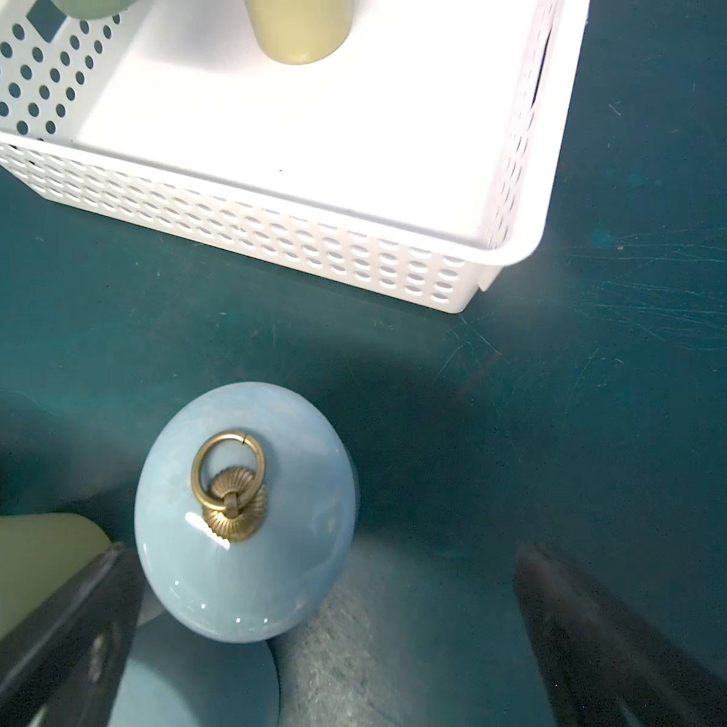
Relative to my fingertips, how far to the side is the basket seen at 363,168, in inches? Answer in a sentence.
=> Lining my fingers up with the basket seen at 363,168 takes a sideways move of 1.1 in to the right.
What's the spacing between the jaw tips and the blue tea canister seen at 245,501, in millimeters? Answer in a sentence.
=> Measured at the fingertips, my distance to the blue tea canister seen at 245,501 is 47 mm.
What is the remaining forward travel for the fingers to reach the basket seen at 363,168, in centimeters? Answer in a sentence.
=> The approach depth from the fingertips to the basket seen at 363,168 is about 24.7 cm.
